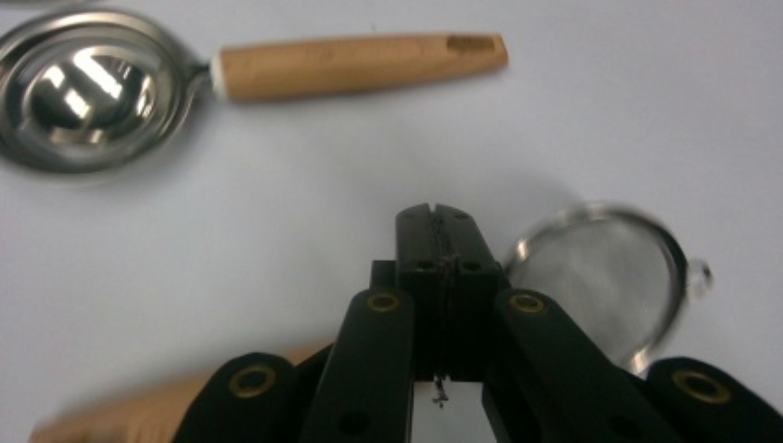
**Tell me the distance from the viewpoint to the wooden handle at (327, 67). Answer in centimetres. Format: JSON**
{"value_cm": 15.6}

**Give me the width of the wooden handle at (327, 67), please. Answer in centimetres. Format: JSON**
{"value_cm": 1.9}

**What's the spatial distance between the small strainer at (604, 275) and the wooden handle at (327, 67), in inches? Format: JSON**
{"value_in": 5.5}

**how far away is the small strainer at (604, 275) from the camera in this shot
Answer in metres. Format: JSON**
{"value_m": 0.164}

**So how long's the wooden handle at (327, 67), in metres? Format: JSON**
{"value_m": 0.120}

